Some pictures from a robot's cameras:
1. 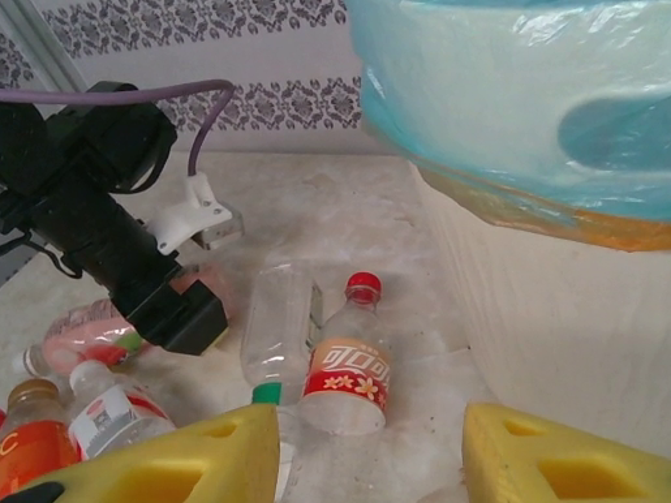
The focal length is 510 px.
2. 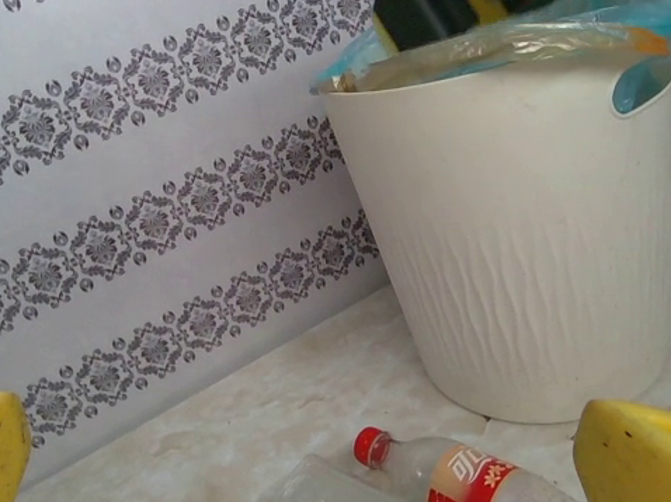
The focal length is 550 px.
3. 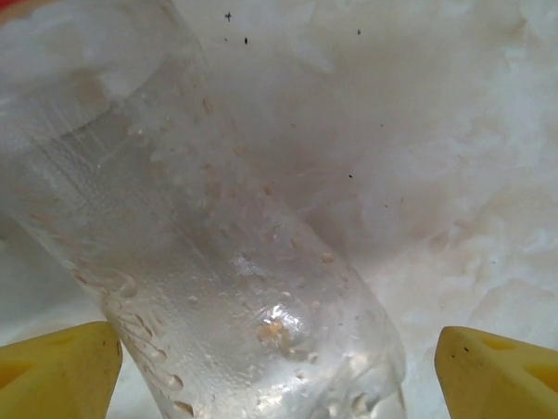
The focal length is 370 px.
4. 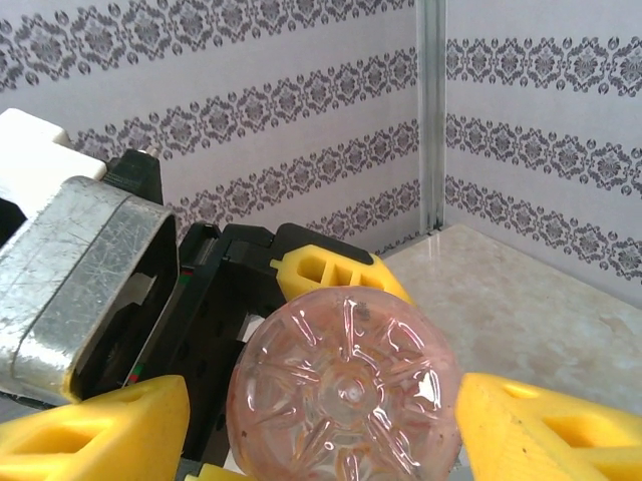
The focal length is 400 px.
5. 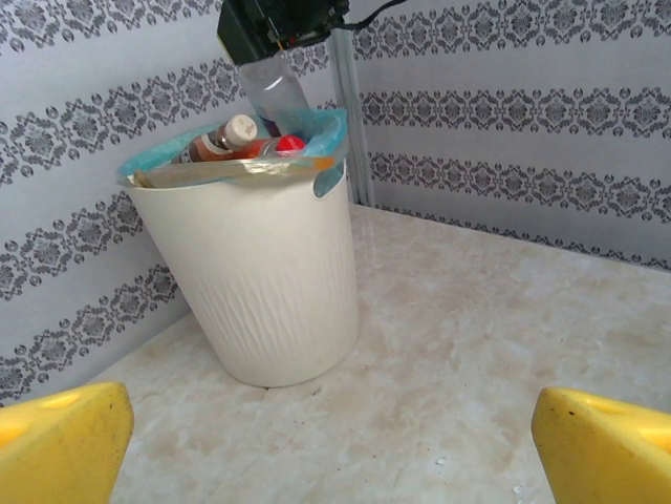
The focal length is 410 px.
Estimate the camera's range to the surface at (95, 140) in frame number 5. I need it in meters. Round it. 0.57 metres
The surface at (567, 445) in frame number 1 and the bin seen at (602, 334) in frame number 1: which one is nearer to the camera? The surface at (567, 445) in frame number 1
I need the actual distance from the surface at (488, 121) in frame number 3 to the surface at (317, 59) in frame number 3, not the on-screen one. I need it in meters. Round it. 0.07 metres
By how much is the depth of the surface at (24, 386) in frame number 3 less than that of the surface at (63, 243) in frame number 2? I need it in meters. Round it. 0.47 metres
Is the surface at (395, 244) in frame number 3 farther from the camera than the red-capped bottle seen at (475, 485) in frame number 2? No
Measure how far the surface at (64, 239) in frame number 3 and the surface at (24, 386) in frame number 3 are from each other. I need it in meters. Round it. 0.04 metres
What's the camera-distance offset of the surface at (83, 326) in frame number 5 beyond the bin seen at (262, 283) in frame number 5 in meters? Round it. 0.18 metres
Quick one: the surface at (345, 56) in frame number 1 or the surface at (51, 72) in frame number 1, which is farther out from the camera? The surface at (51, 72) in frame number 1
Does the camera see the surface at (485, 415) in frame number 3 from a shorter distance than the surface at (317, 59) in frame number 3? Yes
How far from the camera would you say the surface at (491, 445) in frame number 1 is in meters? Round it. 0.07 metres
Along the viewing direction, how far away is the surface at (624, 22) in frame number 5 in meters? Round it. 0.54 metres
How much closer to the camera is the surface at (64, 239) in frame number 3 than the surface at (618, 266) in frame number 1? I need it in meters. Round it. 0.10 metres
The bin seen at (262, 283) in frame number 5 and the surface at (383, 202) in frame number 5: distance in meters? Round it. 0.62 metres
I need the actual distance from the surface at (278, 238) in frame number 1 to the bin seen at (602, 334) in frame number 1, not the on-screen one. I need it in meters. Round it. 0.42 metres
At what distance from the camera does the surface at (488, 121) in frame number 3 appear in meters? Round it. 0.15 metres
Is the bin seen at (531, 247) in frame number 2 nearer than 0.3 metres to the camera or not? No
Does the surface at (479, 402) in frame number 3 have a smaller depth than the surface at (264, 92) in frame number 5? Yes
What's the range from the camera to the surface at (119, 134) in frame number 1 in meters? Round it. 0.39 metres
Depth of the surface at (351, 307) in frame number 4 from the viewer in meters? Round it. 0.11 metres
